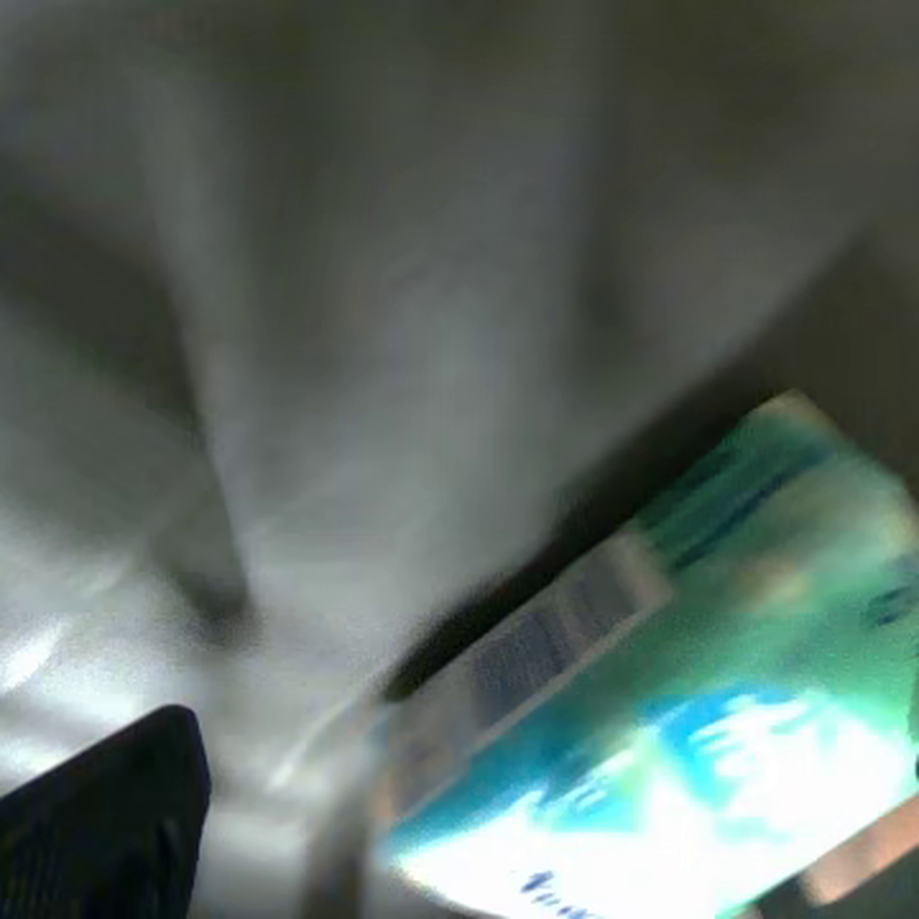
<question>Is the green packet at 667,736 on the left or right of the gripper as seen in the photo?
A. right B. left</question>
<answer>A</answer>
